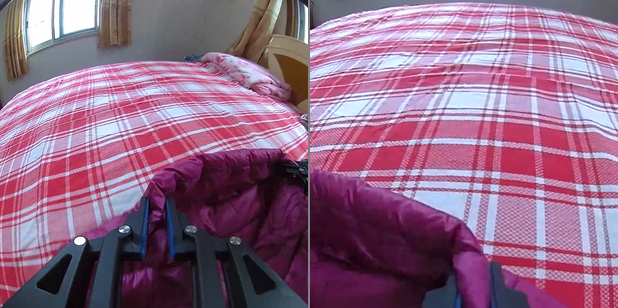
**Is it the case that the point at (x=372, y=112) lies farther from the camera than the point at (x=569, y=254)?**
Yes

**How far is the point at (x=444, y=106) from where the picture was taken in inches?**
11.5

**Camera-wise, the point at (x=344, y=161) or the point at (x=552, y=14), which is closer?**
point at (x=344, y=161)

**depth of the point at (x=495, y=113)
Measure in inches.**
10.9

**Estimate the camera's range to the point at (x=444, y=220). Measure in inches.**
4.8

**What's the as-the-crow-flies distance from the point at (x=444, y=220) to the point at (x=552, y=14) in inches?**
31.1

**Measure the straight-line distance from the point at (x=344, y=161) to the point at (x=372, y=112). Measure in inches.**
3.3

